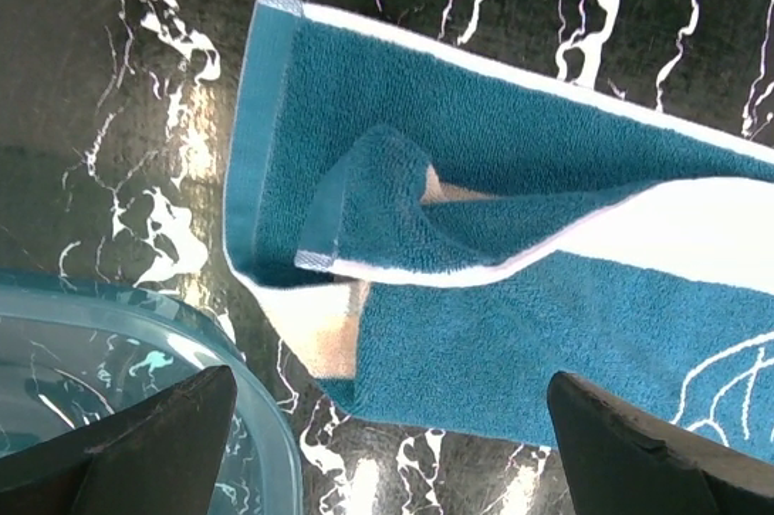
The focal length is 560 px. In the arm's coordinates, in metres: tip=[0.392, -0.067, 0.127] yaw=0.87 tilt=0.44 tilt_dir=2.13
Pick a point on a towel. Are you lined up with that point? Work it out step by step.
Towel: at (458, 226)
Going straight down, the gripper lands at: (357, 244)
Offset right in the picture ≈ 0.040 m
Offset up in the picture ≈ 0.015 m
Picture right, in the arm's axes = (cos(yaw), sin(yaw)) = (cos(0.87), sin(0.87)) = (0.645, 0.764)
Picture up, in the arm's axes = (-sin(yaw), cos(yaw)) = (-0.764, 0.645)
Move = offset right × picture right + offset up × picture up = 0.040 × (0.645, 0.764) + 0.015 × (-0.764, 0.645) = (0.014, 0.040) m
New position = tip + move = (0.392, -0.067) + (0.014, 0.040) = (0.406, -0.027) m
Distance to move = √(0.014² + 0.040²) = 0.042 m
Lined up (within 0.02 m)? 0.042 ≥ 0.02, so no
